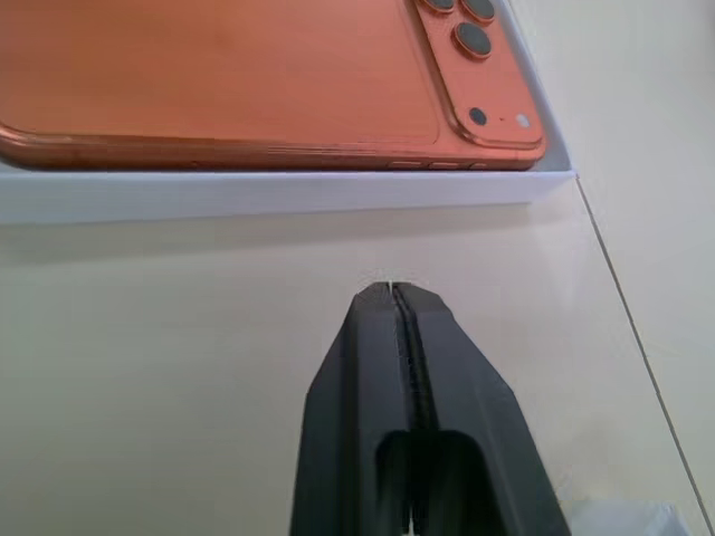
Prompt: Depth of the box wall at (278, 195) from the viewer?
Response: Approximately 12.3 cm.

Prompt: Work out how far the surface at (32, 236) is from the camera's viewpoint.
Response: Approximately 10.3 cm.

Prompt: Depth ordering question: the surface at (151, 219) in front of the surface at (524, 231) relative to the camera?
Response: Yes.

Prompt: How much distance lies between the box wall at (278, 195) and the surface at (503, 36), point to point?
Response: Approximately 13.4 cm.

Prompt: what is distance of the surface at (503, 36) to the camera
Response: Approximately 18.8 cm.

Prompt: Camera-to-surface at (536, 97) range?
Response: Approximately 18.8 cm.

